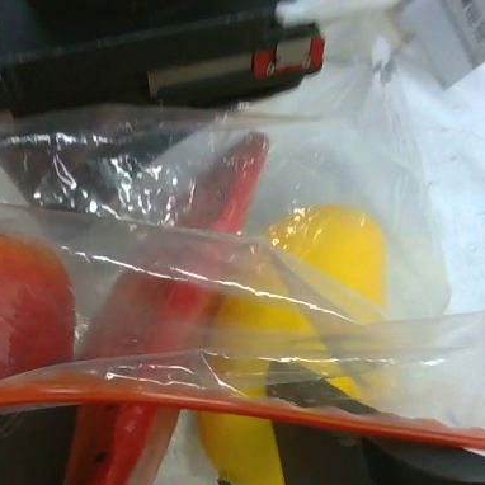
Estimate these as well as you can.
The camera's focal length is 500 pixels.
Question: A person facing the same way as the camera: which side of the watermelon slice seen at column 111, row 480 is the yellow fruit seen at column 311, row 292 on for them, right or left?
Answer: Right

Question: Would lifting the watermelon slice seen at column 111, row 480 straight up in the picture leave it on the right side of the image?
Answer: No

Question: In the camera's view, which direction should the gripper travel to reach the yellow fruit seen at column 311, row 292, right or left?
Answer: Right

